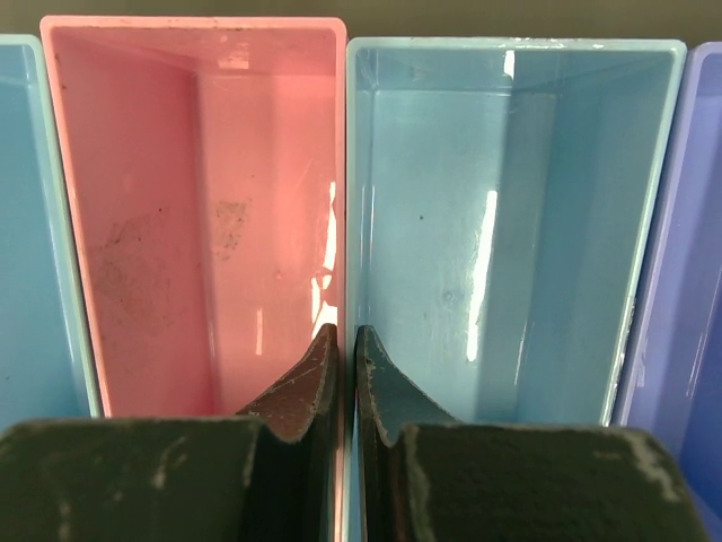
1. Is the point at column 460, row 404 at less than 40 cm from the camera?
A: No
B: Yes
B
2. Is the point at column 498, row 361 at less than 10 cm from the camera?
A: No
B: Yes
A
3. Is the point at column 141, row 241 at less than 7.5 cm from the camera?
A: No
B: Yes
A
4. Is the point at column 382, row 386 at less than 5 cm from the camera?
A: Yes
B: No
B
